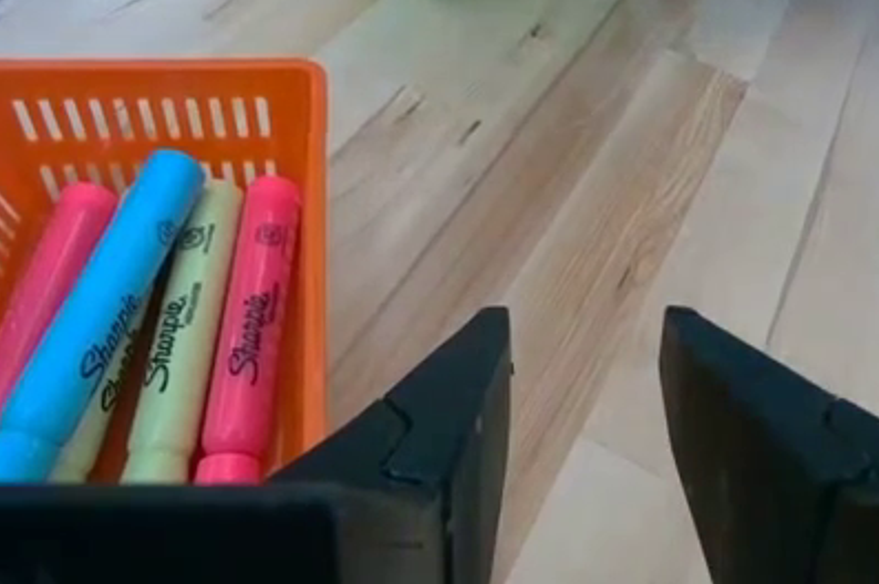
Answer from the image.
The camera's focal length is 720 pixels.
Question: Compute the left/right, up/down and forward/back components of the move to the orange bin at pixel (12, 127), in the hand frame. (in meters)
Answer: left 0.167 m / up 0.008 m / forward 0.116 m

